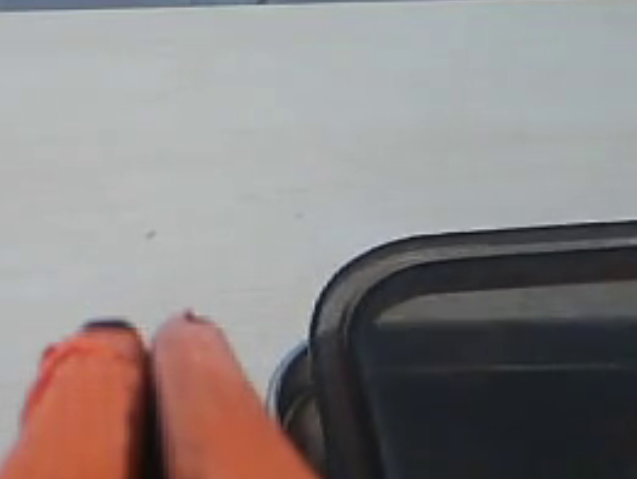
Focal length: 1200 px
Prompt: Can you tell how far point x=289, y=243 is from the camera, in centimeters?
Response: Depth: 49.5 centimeters.

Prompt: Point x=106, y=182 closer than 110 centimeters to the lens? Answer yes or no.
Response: Yes.

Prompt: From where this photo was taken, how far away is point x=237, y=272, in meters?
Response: 0.474 meters from the camera.

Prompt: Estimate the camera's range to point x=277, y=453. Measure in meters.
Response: I'd estimate 0.093 meters.

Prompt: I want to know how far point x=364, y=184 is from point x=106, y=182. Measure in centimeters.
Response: Close to 11.4 centimeters.

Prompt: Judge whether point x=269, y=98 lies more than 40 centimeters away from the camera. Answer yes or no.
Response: Yes.

